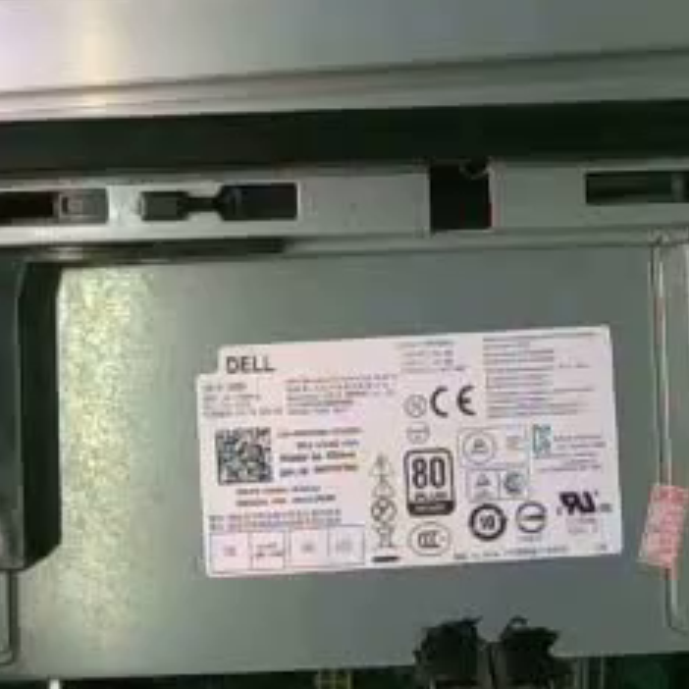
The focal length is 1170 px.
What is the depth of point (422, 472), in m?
0.22
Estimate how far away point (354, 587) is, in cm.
21.5
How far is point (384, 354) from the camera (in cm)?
21.6
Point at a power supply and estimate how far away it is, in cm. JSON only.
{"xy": [351, 431], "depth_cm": 21.6}
